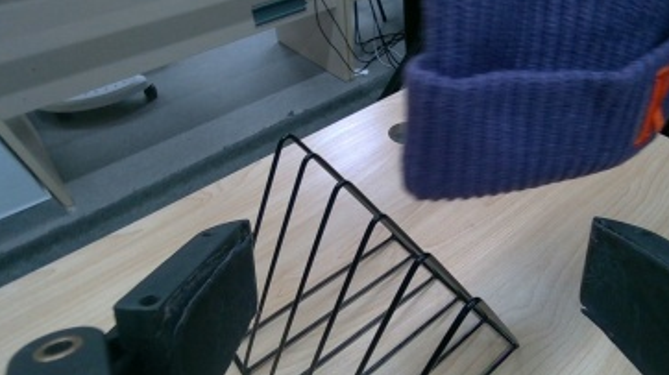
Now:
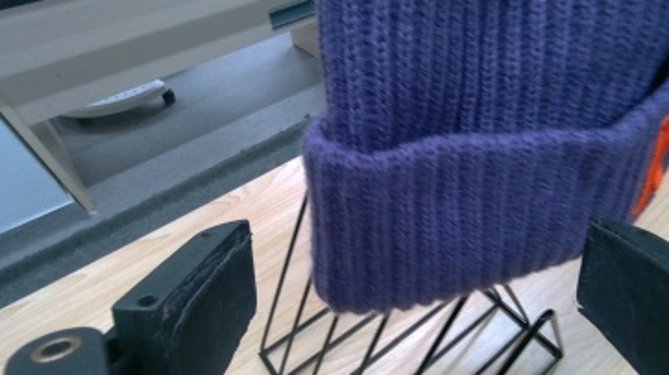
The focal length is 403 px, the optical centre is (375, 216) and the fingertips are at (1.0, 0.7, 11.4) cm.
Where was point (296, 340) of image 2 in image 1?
[258, 335]
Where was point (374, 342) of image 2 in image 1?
[323, 342]
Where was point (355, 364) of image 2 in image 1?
[309, 360]
